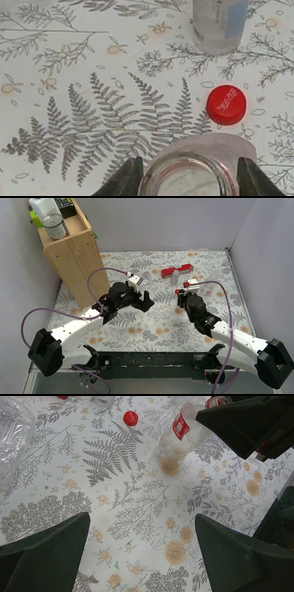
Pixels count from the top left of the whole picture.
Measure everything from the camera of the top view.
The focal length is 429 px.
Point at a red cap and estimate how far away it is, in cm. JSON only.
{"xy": [225, 102], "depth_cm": 31.7}
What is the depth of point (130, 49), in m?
0.350
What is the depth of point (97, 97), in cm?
33.0
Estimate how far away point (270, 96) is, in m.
0.333
